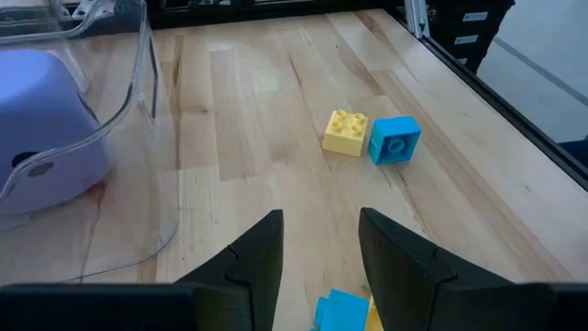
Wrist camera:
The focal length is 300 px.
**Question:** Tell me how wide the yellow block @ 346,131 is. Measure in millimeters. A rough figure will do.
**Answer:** 32 mm, roughly.

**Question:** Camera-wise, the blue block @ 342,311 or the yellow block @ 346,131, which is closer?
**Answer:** The closer one is the blue block.

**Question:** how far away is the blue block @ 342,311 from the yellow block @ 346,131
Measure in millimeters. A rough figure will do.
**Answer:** That's roughly 144 mm.

